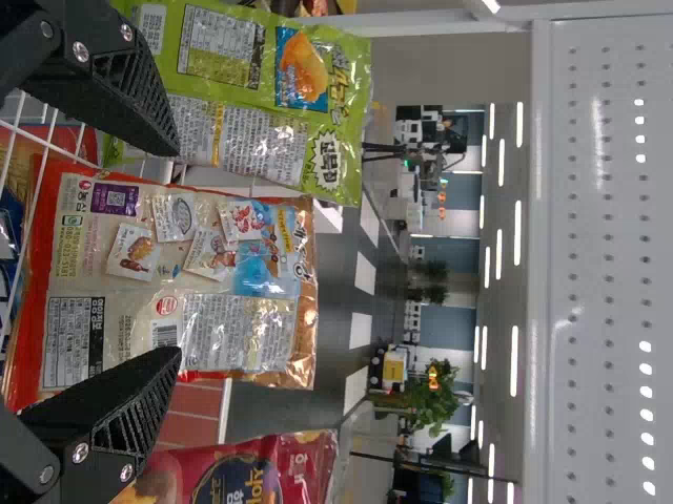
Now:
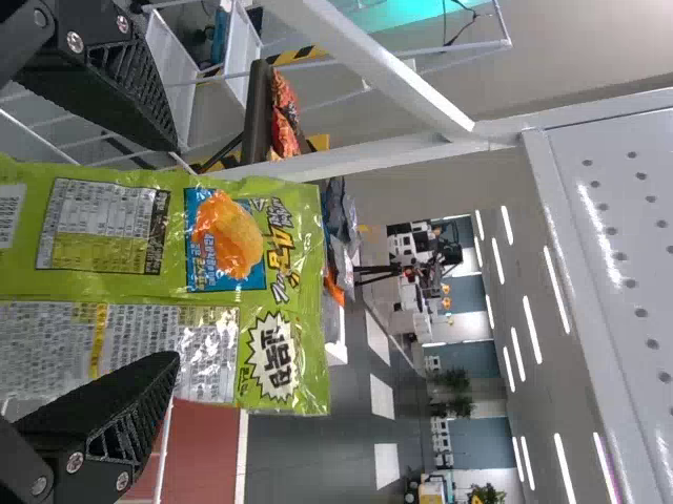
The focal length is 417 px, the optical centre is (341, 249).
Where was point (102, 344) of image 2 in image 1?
[220, 132]
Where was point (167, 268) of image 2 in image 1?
[263, 85]
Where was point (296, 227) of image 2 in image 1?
[350, 71]
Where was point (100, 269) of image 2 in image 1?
[218, 79]
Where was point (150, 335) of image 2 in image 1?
[251, 131]
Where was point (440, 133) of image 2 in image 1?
[470, 12]
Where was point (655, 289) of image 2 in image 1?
[586, 144]
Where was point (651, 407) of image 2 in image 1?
[559, 212]
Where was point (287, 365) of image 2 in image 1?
[335, 169]
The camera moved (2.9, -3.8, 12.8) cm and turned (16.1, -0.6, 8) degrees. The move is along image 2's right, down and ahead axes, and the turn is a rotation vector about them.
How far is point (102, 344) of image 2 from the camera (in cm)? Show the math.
In image 1: (220, 132)
Lens distortion: small
Without the rotation = (220, 132) rotated by (-16.1, 0.6, -8) degrees = (222, 269)
Shift in x = 222 − 102 = 120 px
Pixels from centre = 222 − 341 = -119 px
Depth = (focal length × move right − pixels from centre × move ahead) ÷ shift = (417 × 2.9 − (-119) × 12.8) ÷ 120 = (1209.3 − (-1523.2)) ÷ 120 = 2732.5 ÷ 120 = 22.8 cm
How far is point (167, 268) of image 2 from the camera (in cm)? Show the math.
In image 1: (263, 85)
Lens distortion: small
Without the rotation = (263, 85) rotated by (-16.1, 0.6, -8) degrees = (259, 221)
Shift in x = 259 − 167 = 92 px
Pixels from centre = 259 − 341 = -82 px
Depth = (focal length × move right − pixels from centre × move ahead) ÷ shift = (417 × 2.9 − (-82) × 12.8) ÷ 92 = (1209.3 − (-1049.6)) ÷ 92 = 2258.9 ÷ 92 = 24.6 cm
